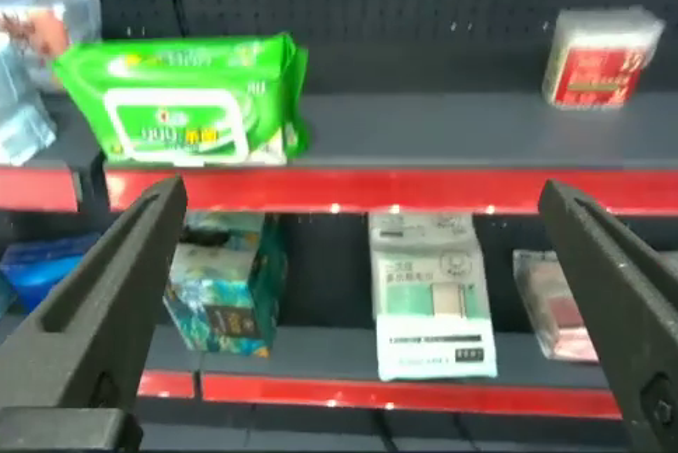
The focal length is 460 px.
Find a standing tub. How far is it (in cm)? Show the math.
Location: (601, 59)
Edge pixels: (603, 10), (603, 108)
Apparent size = 108 - 10 = 98 px
True size ≈ 9.6 cm
Distance from the camera = focal length · true size / apparent size = 460 · 9.6 / 98 = 45.1 cm
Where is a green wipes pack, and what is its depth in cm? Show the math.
Location: (185, 101)
Edge pixels: (179, 39), (182, 166)
Apparent size = √((182 - 179)² + (166 - 39)²) = 127 px
True size ≈ 11.0 cm
Distance from the camera = focal length · true size / apparent size = 460 · 11.0 / 127 = 39.8 cm
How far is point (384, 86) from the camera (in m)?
0.550
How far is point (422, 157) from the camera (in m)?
0.427
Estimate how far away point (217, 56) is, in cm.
38.3
